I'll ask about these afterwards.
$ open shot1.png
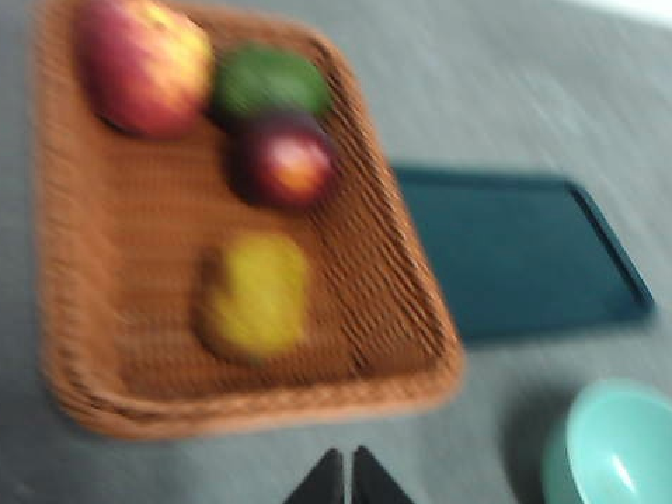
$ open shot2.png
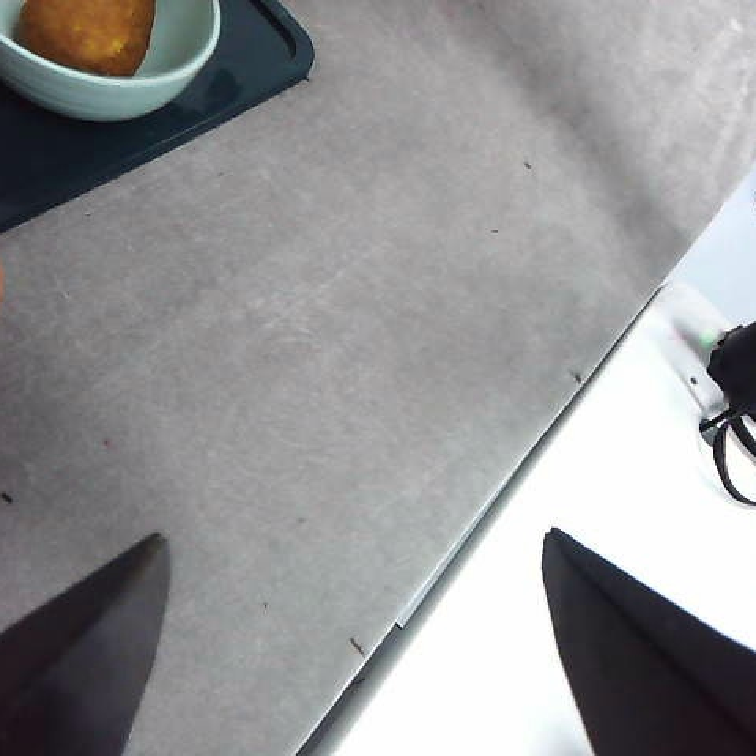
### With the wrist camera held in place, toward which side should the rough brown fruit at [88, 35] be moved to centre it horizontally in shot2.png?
right

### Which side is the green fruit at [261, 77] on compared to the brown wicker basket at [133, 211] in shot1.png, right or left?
right

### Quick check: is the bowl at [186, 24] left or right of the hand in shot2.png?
left

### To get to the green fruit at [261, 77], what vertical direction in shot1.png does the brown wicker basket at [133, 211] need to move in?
up

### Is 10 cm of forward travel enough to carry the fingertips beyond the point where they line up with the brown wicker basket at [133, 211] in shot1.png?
No

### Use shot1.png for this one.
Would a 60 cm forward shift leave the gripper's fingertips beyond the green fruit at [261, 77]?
Yes

